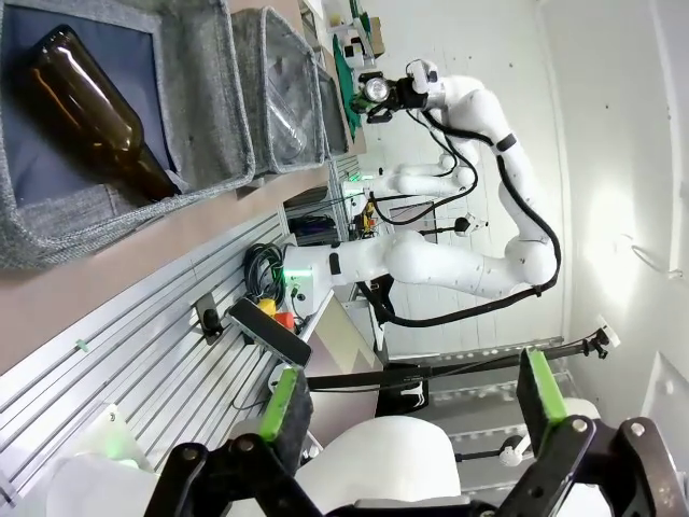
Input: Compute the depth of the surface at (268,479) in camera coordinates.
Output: 0.3 feet
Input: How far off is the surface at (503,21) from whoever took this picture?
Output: 9.4 feet
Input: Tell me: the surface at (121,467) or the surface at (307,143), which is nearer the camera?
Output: The surface at (121,467)
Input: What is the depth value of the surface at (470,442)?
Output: 9.5 feet
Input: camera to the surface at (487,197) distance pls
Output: 11.4 feet
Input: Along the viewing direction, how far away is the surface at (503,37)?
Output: 9.6 feet
